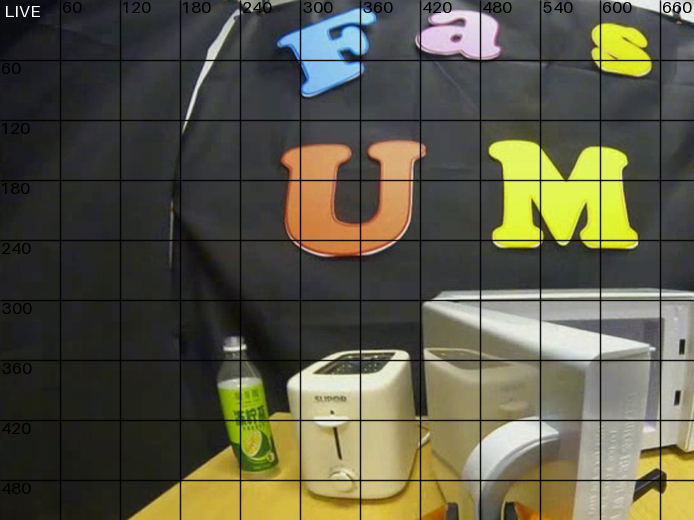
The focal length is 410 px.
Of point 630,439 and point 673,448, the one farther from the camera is point 673,448.
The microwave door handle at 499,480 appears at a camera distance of 11.0 cm.
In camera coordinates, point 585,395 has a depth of 10.2 cm.
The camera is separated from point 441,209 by 80.7 cm.
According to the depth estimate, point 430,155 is 83.6 cm from the camera.
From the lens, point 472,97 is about 84.9 cm away.
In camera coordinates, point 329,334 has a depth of 78.6 cm.
